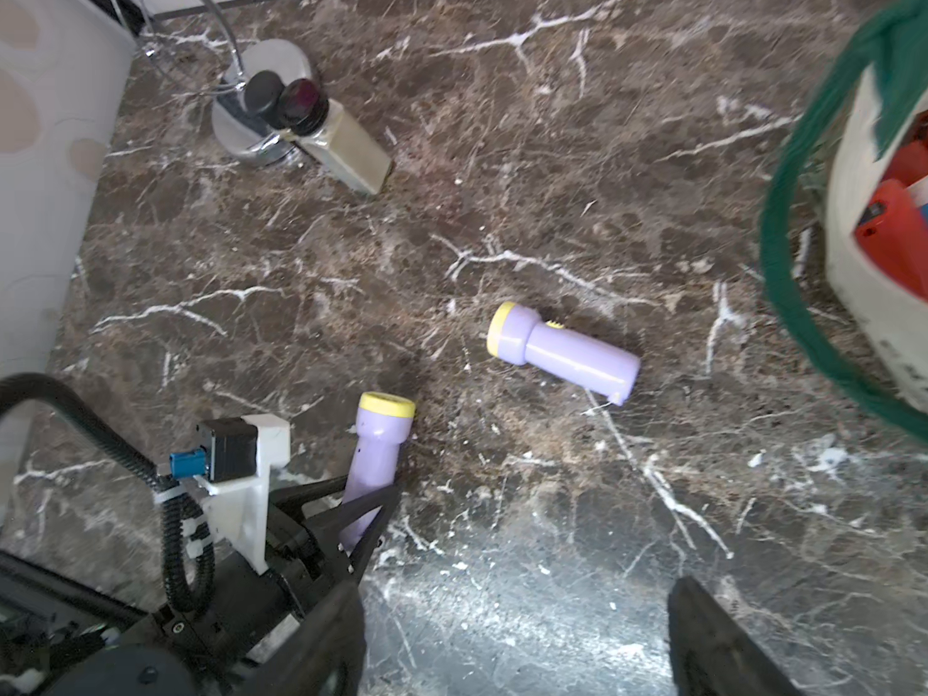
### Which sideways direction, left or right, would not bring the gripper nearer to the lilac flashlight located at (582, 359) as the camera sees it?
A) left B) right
A)

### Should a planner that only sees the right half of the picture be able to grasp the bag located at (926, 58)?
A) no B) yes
B)

